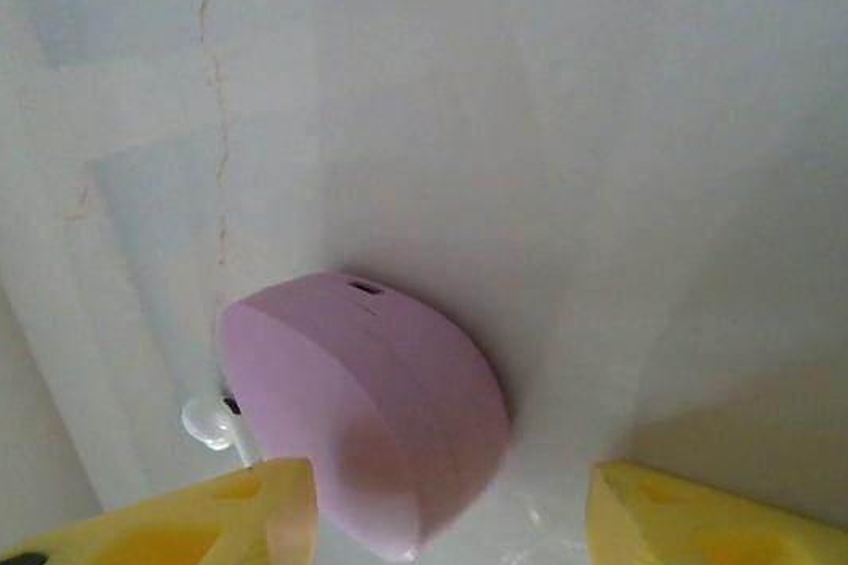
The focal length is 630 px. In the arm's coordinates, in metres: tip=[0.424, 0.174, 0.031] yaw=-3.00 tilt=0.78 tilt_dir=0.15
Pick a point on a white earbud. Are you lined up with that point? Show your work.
White earbud: pixel (210, 421)
Spot straight below the gripper: (452, 488)
Gap right in the image ≈ -0.118 m
Gap up in the image ≈ -0.065 m, ignoring height (the point only appears above the landing spot because of the viewpoint)
Image right, in the arm's axes = (cos(yaw), sin(yaw)) = (cos(-3.00), sin(-3.00)) = (-0.990, -0.141)
Image up, in the arm's axes = (-sin(yaw), cos(yaw)) = (0.141, -0.990)
Move = gap right × image right + gap up × image up = -0.118 × (-0.990, -0.141) + (-0.065) × (0.141, -0.990) = (0.108, 0.081) m
New position = tip + move = (0.424, 0.174) + (0.108, 0.081) = (0.532, 0.255) m
Length of the move = √(0.108² + 0.081²) = 0.135 m
Lined up (within 0.02 m)? 0.135 ≥ 0.02, so no
